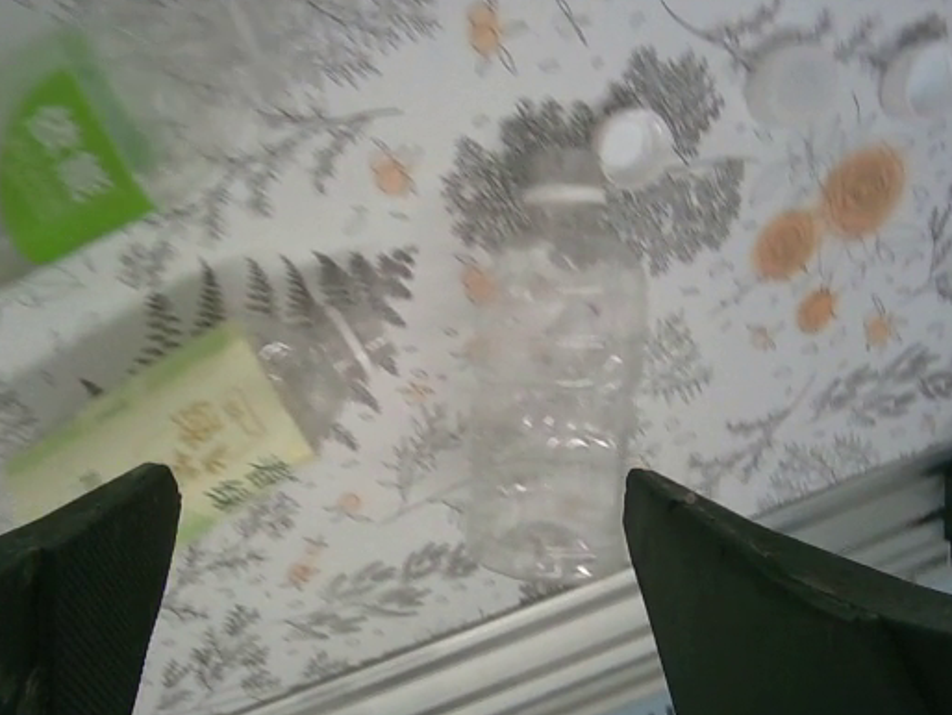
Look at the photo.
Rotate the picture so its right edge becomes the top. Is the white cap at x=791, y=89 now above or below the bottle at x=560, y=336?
above
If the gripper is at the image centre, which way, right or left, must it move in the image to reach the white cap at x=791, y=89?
right
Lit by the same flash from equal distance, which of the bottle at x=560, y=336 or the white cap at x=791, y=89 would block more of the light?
the bottle
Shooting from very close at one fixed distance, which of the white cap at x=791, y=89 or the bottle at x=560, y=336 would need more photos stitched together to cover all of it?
the bottle
